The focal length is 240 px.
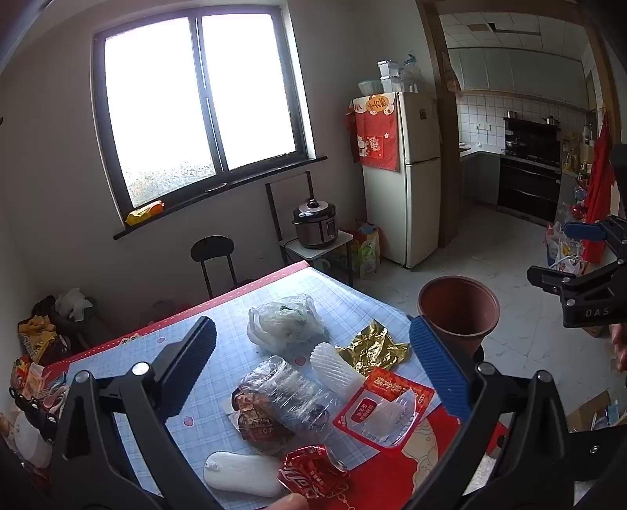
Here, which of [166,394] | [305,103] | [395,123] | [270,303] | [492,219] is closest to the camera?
[166,394]

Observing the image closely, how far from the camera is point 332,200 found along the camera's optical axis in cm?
196.5

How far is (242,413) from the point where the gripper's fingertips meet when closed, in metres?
0.341

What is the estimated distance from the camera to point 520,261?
5.383ft

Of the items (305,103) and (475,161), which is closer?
(305,103)

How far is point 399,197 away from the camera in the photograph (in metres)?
1.676

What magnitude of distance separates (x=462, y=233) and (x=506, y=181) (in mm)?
1160

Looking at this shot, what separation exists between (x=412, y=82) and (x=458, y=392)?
1937 millimetres

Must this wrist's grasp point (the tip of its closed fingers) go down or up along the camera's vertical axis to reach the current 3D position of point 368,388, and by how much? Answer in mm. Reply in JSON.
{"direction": "down", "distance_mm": 206}

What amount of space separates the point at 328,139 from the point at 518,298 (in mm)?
1944

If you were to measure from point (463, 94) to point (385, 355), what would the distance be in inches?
157.68

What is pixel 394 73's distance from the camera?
1.268 meters

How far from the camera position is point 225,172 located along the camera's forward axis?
4.913 feet

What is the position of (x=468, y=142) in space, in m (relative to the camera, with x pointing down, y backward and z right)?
(-1.694, -2.919, 2.413)

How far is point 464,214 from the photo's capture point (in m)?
2.648

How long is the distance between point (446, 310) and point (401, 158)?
1158 mm

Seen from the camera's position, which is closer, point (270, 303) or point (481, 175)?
point (270, 303)

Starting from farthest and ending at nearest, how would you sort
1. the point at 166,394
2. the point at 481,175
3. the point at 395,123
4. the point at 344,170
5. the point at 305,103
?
1. the point at 481,175
2. the point at 344,170
3. the point at 305,103
4. the point at 395,123
5. the point at 166,394

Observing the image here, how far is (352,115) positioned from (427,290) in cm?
153.7

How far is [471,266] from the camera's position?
1762mm

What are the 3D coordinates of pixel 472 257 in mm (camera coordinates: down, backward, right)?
(53, -1873, 1451)

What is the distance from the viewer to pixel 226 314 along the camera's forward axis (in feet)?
2.236

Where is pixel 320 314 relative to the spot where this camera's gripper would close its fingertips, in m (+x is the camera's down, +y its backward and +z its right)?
(0.131, -0.497, 0.018)

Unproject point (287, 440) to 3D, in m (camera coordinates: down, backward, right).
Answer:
(0.343, -0.339, -0.047)

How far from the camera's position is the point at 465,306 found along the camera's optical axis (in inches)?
26.81

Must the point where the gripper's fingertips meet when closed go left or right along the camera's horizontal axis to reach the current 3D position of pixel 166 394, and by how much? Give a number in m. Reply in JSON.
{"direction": "left", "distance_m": 0.052}

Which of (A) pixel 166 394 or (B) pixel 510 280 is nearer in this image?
(A) pixel 166 394
